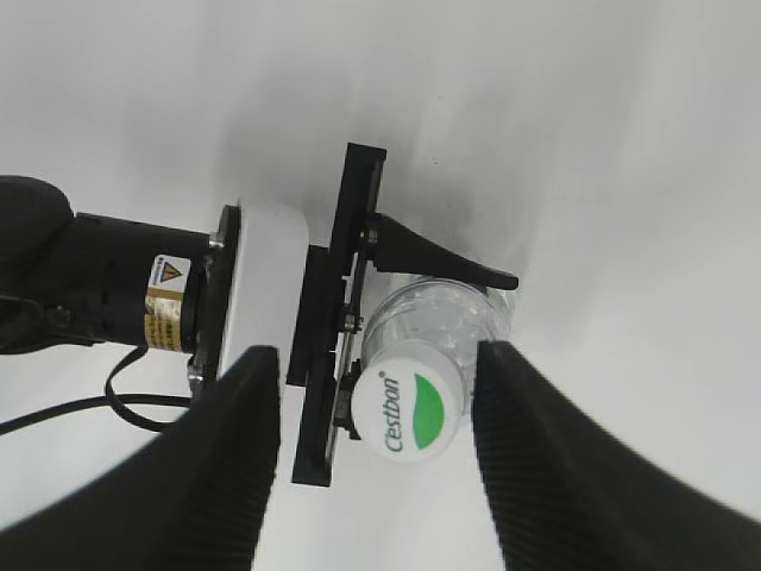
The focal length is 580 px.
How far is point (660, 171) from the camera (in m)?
0.31
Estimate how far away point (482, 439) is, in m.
0.11
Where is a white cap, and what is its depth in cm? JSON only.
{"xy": [408, 401], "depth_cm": 15.7}
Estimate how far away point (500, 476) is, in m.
0.10
